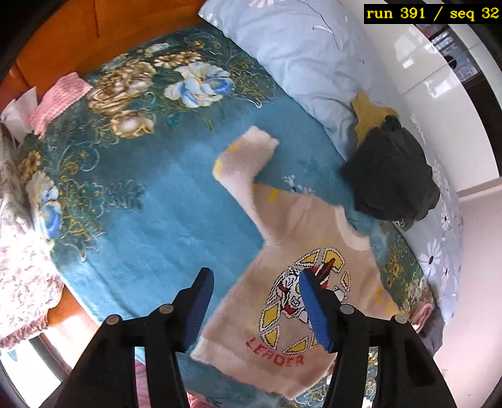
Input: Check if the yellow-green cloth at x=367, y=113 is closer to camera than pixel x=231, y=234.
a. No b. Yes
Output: a.
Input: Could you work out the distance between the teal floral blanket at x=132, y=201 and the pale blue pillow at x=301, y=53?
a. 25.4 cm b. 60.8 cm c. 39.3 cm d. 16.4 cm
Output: b.
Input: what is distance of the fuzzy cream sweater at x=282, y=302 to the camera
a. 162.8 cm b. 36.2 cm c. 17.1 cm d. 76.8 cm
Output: b.
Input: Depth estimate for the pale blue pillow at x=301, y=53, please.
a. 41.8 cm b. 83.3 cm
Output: a.
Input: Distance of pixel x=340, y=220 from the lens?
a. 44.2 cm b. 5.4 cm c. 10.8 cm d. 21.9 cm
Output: a.
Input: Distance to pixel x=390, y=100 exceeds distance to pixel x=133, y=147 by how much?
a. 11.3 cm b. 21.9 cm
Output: b.
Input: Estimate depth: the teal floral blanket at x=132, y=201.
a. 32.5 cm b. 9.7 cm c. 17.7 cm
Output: a.
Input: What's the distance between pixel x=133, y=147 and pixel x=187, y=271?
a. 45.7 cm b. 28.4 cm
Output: b.
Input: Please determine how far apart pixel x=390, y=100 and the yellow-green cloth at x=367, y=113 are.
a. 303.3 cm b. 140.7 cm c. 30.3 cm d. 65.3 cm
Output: c.
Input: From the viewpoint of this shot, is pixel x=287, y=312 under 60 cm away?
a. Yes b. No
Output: a.
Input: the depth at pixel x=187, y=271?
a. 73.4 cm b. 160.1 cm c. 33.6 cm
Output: c.
